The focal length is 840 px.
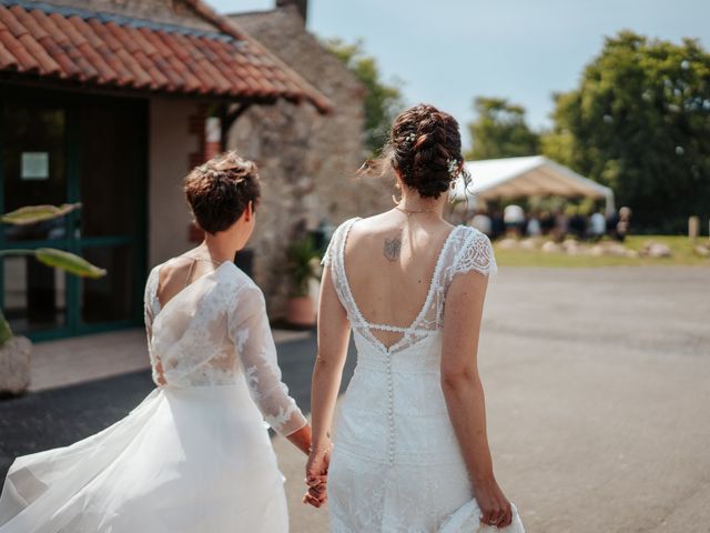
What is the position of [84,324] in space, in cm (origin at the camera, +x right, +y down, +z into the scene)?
(-315, 68, 981)

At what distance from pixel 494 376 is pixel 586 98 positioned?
44106 mm

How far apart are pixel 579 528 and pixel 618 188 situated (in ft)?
147

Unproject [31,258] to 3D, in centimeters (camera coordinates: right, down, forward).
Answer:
(-359, -9, 935)

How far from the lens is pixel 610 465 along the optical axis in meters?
5.58

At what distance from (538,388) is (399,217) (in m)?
5.68

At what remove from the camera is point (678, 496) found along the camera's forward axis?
4969mm

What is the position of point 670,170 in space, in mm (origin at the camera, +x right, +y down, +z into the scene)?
(17147, -5213, 45781)

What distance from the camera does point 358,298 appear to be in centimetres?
256

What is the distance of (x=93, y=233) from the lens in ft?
32.6

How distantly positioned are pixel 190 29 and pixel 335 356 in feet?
28.4

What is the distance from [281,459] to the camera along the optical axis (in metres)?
5.63

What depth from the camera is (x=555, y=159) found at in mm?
54500

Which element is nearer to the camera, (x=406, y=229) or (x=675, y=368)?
(x=406, y=229)

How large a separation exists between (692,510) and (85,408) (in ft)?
15.0

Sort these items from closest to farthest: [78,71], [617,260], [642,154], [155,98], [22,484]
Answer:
[22,484] < [78,71] < [155,98] < [617,260] < [642,154]

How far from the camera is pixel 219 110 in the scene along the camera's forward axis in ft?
33.9

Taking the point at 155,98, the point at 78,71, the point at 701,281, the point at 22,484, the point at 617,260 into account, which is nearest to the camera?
the point at 22,484

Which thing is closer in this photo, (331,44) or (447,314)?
(447,314)

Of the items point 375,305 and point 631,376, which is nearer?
point 375,305

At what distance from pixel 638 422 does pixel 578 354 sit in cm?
289

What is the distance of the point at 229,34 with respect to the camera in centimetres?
1082

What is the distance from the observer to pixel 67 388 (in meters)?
7.44
